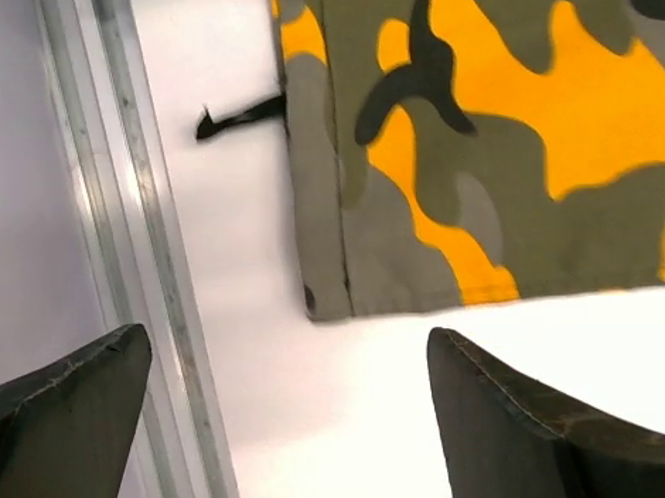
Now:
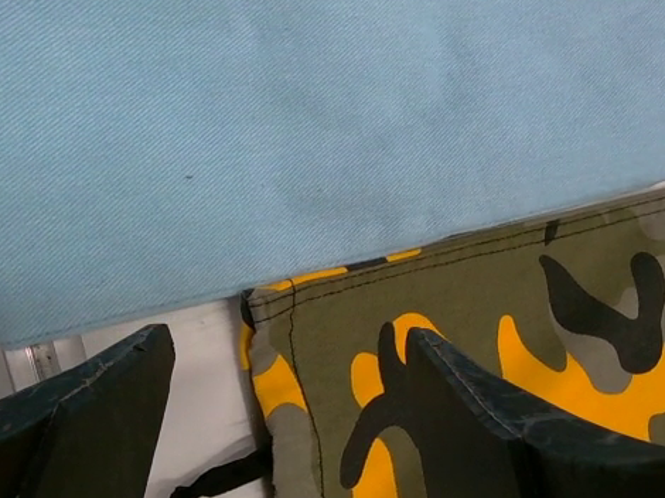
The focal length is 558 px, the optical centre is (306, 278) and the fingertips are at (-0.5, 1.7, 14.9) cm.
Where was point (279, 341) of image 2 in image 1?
out of view
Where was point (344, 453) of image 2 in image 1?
[361, 112]
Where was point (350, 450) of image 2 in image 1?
[367, 111]
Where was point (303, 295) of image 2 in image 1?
out of view
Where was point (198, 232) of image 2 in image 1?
out of view
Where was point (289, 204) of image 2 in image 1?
out of view
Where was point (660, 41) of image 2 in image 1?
out of view
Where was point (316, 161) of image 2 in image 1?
out of view
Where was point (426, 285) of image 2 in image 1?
out of view
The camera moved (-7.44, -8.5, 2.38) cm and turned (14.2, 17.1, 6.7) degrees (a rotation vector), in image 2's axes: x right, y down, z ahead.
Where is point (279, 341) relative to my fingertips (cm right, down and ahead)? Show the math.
Match in image 1: out of view, so can't triangulate
Estimated depth ≈ 23.2 cm
Right of the camera = (x − centre x) × depth / focal length = (279 − 306) × 23.2 / 558 = -1.1 cm
Down from the camera = (y − centre y) × depth / focal length = (341 − 278) × 23.2 / 558 = 2.6 cm
From the fingertips = (right, down, depth) − fingertips = (-1.1, 2.6, 23.2) − (-0.5, 1.7, 14.9) = (-0.6, 0.9, 8.3) cm
Between the fingers? no
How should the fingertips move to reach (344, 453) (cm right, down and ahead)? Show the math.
Match in image 1: (361, 112)
Lens distortion: small
Without the rotation = (361, 112) rotated by (-14.2, -17.1, -6.7) degrees = (182, 258)
Parallax in y = 258 − 453 = -195 px
Pixels from centre = 258 − 278 = -20 px
Depth = (focal length × move down − pixels from centre × move ahead) / parallax = (558 × (-8.5) − (-20) × 2.38) / (-195) = (-4743 − (-47.6)) / (-195) = -4695.4 / (-195) = 24.1 cm
Right of the camera = (x − centre x) × depth / focal length = (344 − 306) × 24.1 / 558 = 1.6 cm
Down from the camera = (y − centre y) × depth / focal length = (453 − 278) × 24.1 / 558 = 7.6 cm
From the fingertips = (right, down, depth) − fingertips = (1.6, 7.6, 24.1) − (-0.5, 1.7, 14.9) = (2.1, 5.9, 9.2) cm
Between the fingers? no
